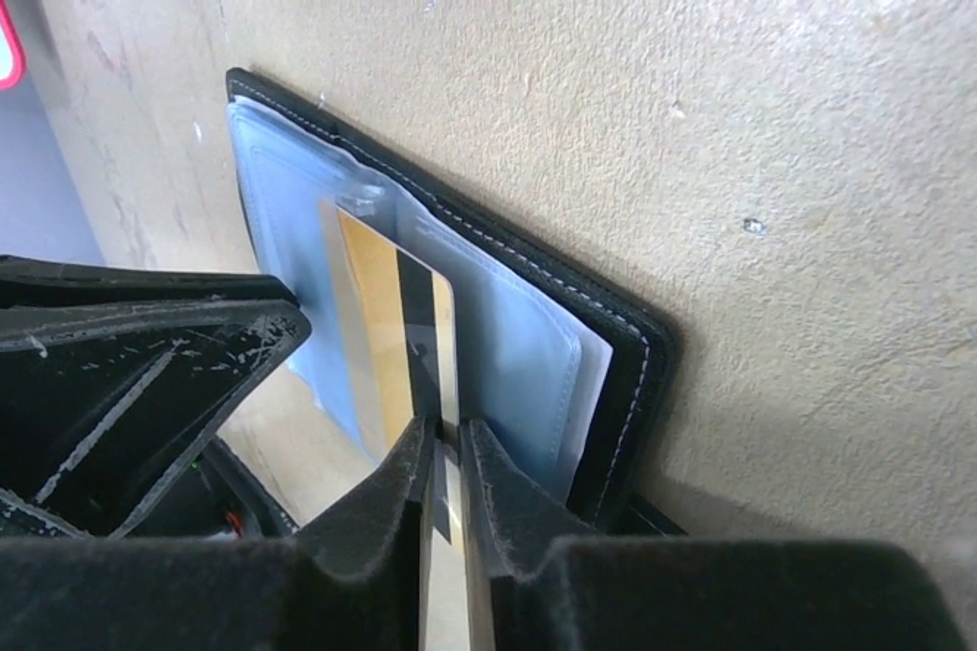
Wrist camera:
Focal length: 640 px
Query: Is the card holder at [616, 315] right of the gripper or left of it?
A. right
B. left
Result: A.
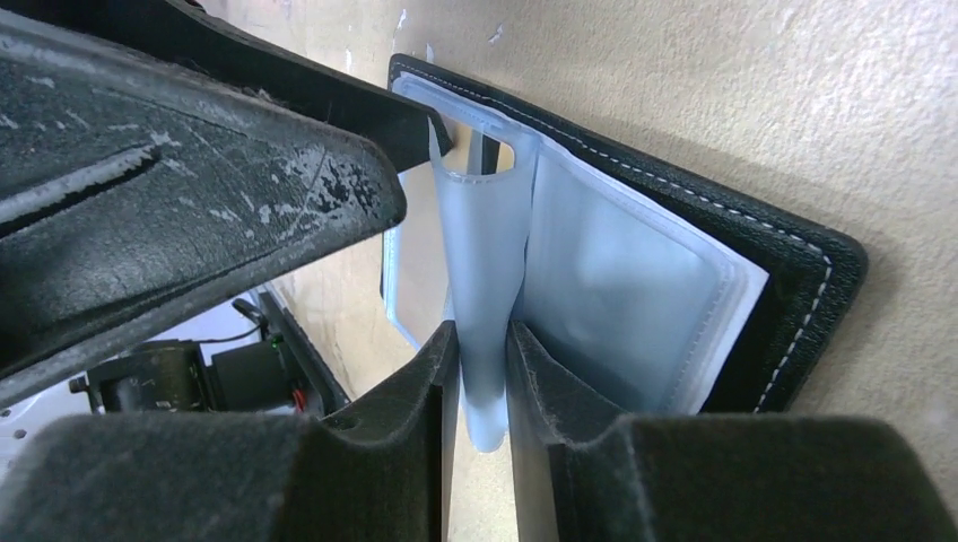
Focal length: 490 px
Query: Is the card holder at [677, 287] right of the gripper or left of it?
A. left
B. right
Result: B.
